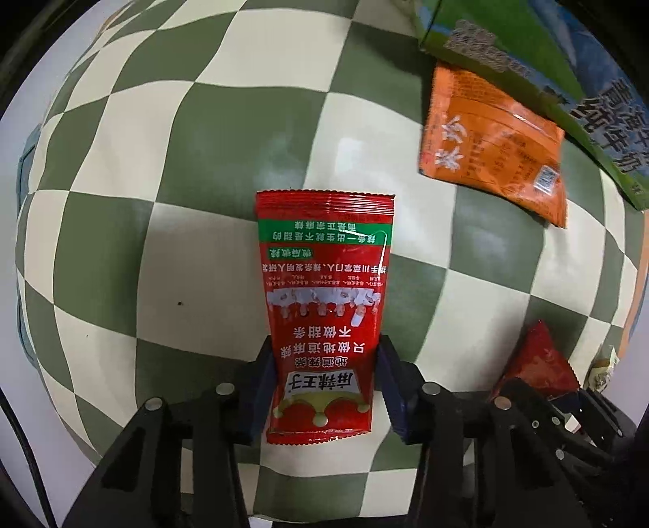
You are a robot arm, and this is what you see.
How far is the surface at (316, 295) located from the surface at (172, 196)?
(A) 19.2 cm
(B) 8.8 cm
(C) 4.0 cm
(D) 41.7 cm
B
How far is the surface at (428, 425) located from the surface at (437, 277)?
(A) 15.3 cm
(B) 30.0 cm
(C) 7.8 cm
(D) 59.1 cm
C
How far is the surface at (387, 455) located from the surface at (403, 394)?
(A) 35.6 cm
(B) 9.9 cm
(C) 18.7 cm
B
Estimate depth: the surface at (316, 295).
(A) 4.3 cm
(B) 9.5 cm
B
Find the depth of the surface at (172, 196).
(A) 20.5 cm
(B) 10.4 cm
B
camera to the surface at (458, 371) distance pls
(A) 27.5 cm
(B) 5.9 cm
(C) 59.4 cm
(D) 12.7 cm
D
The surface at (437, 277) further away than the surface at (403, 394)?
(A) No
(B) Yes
B
